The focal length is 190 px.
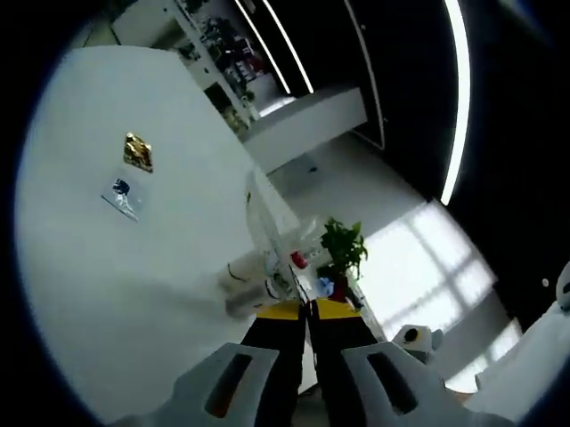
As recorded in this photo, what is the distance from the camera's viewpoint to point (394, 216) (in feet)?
8.09

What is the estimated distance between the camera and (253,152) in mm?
2684

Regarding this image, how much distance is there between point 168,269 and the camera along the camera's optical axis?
0.18m

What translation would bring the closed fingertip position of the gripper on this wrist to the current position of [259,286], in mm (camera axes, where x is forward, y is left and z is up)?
(119, 58, -42)

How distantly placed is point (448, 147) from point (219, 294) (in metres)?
2.81

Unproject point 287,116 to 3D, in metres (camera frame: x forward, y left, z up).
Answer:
(2.461, 0.236, 1.506)

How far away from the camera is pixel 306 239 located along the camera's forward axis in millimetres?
269

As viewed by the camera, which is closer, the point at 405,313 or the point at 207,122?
the point at 207,122

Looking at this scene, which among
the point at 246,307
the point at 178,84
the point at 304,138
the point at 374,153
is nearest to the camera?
the point at 246,307

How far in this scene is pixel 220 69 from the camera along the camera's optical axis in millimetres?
2170

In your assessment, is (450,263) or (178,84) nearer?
(178,84)

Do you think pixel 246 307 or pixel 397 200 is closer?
pixel 246 307

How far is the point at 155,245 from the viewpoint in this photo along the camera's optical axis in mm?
177

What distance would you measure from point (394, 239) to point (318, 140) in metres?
1.91

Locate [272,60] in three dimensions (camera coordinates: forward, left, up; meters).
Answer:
(3.919, 0.873, 4.565)

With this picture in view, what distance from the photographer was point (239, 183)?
2.060ft

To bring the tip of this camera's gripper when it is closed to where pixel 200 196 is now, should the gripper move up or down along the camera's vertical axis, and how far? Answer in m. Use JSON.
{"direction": "up", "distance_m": 0.098}

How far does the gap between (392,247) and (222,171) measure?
2.31 metres

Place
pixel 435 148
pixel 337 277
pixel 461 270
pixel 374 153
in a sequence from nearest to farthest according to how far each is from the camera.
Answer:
pixel 337 277 < pixel 461 270 < pixel 435 148 < pixel 374 153

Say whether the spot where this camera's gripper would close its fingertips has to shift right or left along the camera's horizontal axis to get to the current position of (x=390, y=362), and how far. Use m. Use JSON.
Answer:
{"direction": "right", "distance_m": 0.032}

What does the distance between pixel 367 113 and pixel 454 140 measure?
5.739ft

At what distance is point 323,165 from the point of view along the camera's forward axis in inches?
131.62

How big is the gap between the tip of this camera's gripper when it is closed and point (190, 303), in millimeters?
160

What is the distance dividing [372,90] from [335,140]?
1.47m

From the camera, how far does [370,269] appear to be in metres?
2.25

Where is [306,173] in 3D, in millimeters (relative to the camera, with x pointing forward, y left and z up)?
(3368, -64, 838)

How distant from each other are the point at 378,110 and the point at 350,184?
132.2cm
